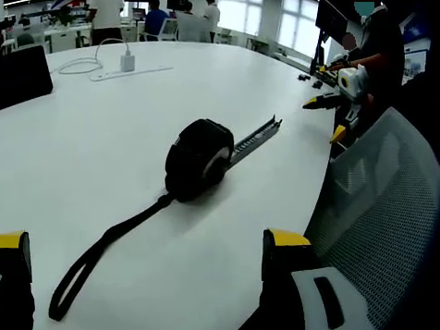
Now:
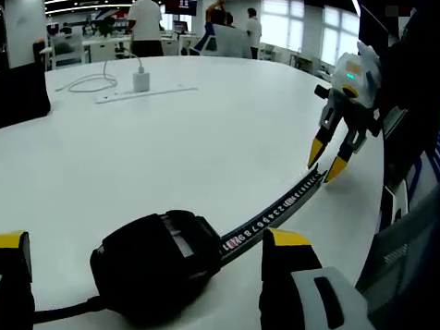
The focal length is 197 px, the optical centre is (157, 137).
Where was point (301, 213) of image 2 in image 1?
[268, 144]
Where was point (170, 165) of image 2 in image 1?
[172, 118]
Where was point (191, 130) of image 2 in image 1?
[178, 97]
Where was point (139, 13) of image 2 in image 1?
[100, 2]
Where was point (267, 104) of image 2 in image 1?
[230, 79]
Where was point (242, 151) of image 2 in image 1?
[219, 109]
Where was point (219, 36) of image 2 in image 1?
[181, 22]
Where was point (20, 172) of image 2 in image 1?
[49, 135]
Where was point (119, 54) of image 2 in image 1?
[79, 42]
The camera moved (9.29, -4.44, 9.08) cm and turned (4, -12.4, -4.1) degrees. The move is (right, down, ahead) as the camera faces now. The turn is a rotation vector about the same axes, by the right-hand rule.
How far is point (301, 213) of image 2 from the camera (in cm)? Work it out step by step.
Same point in image 1: (268, 144)
Lens distortion: too large to triangulate
Depth by eye: about 18.4 cm
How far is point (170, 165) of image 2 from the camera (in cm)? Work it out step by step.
Same point in image 1: (172, 118)
Lens distortion: small
With the camera's turn undone = (172, 118) rotated by (-4, 12.4, 4.1) degrees = (217, 134)
Parallax in x = 217 - 170 = 47 px
Pixels from centre = 217 - 157 = 60 px
Depth = (focal length * move right - pixels from centre * move ahead) / parallax = (197 * 9.29 - 60 * 9.08) / 47 = (1830.13 - 544.8) / 47 = 1285.33 / 47 = 27.3 cm
